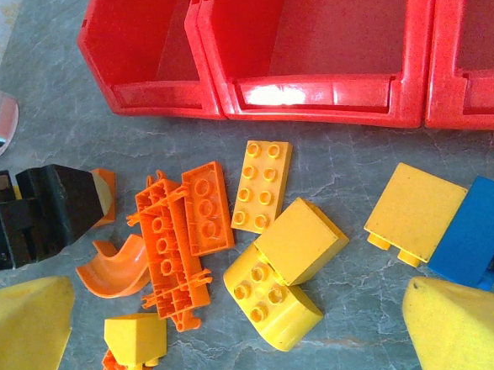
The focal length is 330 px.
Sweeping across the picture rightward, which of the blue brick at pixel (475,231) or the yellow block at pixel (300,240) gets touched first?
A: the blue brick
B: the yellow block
B: the yellow block
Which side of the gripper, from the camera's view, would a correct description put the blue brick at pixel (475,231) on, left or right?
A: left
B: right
B: right
